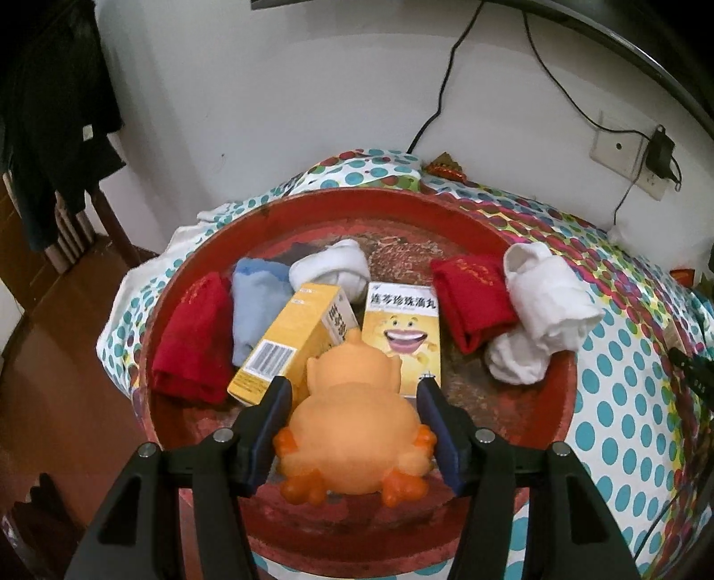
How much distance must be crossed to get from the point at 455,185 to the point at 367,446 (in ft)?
1.268

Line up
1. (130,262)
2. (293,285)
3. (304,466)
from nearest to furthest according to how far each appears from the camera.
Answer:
(304,466) → (293,285) → (130,262)

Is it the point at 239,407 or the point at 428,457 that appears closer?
the point at 428,457

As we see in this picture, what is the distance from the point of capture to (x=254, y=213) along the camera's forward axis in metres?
0.252

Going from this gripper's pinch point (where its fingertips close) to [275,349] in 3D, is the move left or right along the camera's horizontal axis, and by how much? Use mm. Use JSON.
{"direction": "left", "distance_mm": 39}

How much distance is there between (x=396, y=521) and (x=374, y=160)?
0.408 m

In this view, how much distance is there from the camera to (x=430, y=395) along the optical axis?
0.097 m

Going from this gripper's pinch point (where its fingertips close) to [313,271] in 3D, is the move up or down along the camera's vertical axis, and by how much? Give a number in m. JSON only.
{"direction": "up", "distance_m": 0.060}

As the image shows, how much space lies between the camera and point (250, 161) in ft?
1.704

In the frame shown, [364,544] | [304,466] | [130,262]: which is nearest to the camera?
[304,466]

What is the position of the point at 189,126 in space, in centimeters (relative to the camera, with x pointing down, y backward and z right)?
(-45.2, -48.3, -40.5)

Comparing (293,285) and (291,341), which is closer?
(291,341)

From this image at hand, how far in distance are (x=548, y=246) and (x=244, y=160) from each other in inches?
23.82

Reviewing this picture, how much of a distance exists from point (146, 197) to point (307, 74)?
84.8 cm

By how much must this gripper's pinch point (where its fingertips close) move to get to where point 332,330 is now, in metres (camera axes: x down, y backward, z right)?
(-0.022, -0.025, -0.011)

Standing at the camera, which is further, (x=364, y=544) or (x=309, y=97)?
(x=309, y=97)

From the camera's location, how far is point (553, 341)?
0.131 metres

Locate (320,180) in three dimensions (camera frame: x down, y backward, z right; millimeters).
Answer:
(-170, -336, -42)

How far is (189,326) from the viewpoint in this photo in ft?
0.500

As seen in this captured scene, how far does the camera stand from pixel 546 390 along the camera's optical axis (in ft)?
0.487

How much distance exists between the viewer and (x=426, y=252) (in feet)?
0.854

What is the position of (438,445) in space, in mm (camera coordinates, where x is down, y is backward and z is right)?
(46, -80, 29)

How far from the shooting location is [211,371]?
15.0 centimetres

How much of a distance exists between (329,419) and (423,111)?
427mm

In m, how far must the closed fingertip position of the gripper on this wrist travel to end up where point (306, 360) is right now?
0.025

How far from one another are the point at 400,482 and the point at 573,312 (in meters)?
0.132

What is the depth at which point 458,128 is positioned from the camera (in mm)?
325
